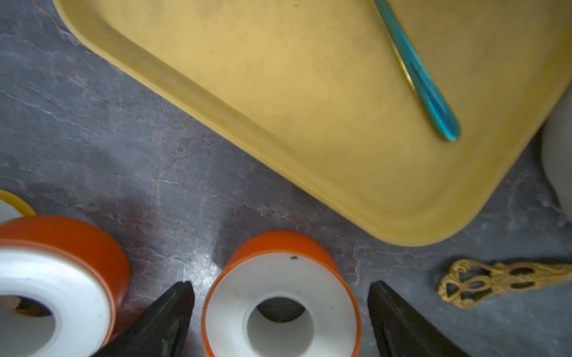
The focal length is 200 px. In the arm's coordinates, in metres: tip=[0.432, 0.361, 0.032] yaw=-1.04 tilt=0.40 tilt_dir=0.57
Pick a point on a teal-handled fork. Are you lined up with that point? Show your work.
Teal-handled fork: at (424, 77)
Where the gripper would land: (281, 291)
Offset right in the image ≈ 0.068 m
Offset up in the image ≈ 0.096 m
Image right, in the arm's axes = (cos(yaw), sin(yaw)) = (cos(-1.04), sin(-1.04)) = (0.506, -0.862)
Image up, in the arm's axes = (-sin(yaw), cos(yaw)) = (0.862, 0.506)
Move = offset right × image right + offset up × image up = 0.068 × (0.506, -0.862) + 0.096 × (0.862, 0.506) = (0.117, -0.010) m
Target = tip + move = (0.432, 0.361) + (0.117, -0.010) = (0.549, 0.351) m
Length of the move = √(0.117² + (-0.010)²) = 0.117 m
Lined up (within 0.02 m)? 0.117 ≥ 0.02, so no
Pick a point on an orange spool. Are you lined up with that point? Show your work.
Orange spool: at (278, 269)
Where the gripper would land: (281, 291)
Offset right in the image ≈ -0.001 m
Offset up in the image ≈ 0.012 m
Image right, in the arm's axes = (cos(yaw), sin(yaw)) = (cos(-1.04), sin(-1.04)) = (0.506, -0.862)
Image up, in the arm's axes = (-sin(yaw), cos(yaw)) = (0.862, 0.506)
Move = offset right × image right + offset up × image up = -0.001 × (0.506, -0.862) + 0.012 × (0.862, 0.506) = (0.010, 0.007) m
Target = tip + move = (0.432, 0.361) + (0.010, 0.007) = (0.442, 0.368) m
Length of the move = √(0.010² + 0.007²) = 0.012 m
Lined up (within 0.02 m)? 0.012 < 0.02, so yes
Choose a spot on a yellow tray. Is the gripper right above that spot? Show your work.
Yellow tray: at (309, 123)
Where the gripper would land: (281, 291)
Offset right in the image ≈ 0.013 m
Offset up in the image ≈ 0.076 m
Image right, in the arm's axes = (cos(yaw), sin(yaw)) = (cos(-1.04), sin(-1.04)) = (0.506, -0.862)
Image up, in the arm's axes = (-sin(yaw), cos(yaw)) = (0.862, 0.506)
Move = offset right × image right + offset up × image up = 0.013 × (0.506, -0.862) + 0.076 × (0.862, 0.506) = (0.072, 0.027) m
Target = tip + move = (0.432, 0.361) + (0.072, 0.027) = (0.504, 0.388) m
Length of the move = √(0.072² + 0.027²) = 0.077 m
Lined up (within 0.02 m)? 0.077 ≥ 0.02, so no
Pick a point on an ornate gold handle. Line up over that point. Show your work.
Ornate gold handle: at (495, 278)
Where the gripper would land: (281, 291)
Offset right in the image ≈ 0.114 m
Offset up in the image ≈ 0.001 m
Image right, in the arm's axes = (cos(yaw), sin(yaw)) = (cos(-1.04), sin(-1.04)) = (0.506, -0.862)
Image up, in the arm's axes = (-sin(yaw), cos(yaw)) = (0.862, 0.506)
Move = offset right × image right + offset up × image up = 0.114 × (0.506, -0.862) + 0.001 × (0.862, 0.506) = (0.059, -0.098) m
Target = tip + move = (0.432, 0.361) + (0.059, -0.098) = (0.491, 0.263) m
Length of the move = √(0.059² + (-0.098)²) = 0.114 m
Already lined up (within 0.02 m)? 0.114 ≥ 0.02, so no
